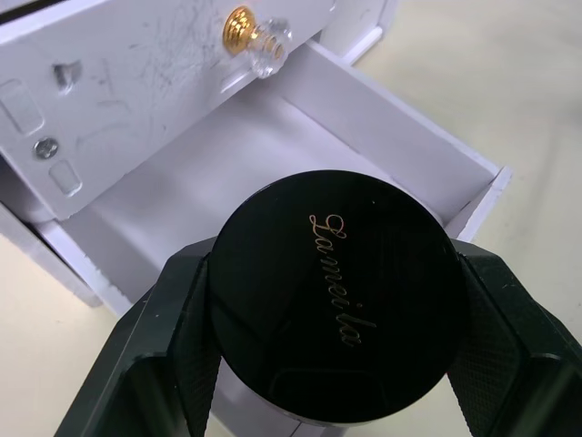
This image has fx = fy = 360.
Question: I need to know which is nearer the camera, point <208, 330> or point <402, 174>.
Answer: point <208, 330>

Question: Estimate the distance from the camera to the compact at <336, 309>.
Answer: 6.9cm

Question: Point <95, 96> — depth?
Answer: 8.9cm

Question: does the camera sit more than 30cm from point <68, 310>
Write 1 for yes and 0 for no.
Answer: 0

